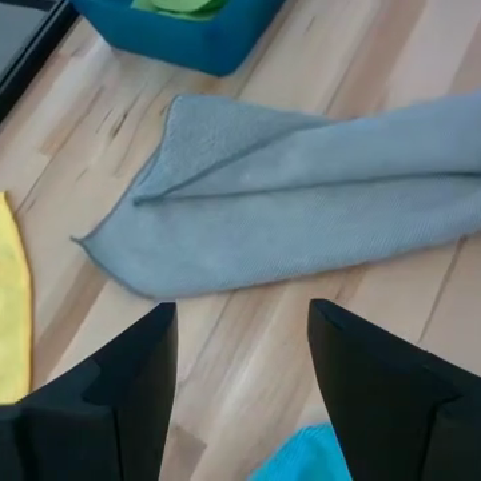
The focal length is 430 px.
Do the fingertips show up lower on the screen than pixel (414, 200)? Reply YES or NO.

YES.

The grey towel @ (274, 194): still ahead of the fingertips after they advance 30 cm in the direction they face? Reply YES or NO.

NO.

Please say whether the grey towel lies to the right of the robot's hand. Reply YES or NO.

YES.

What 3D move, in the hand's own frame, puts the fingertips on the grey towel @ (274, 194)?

Right: 4.5 cm, then down: 2.0 cm, then forward: 22.5 cm.

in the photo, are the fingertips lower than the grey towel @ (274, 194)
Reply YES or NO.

YES.

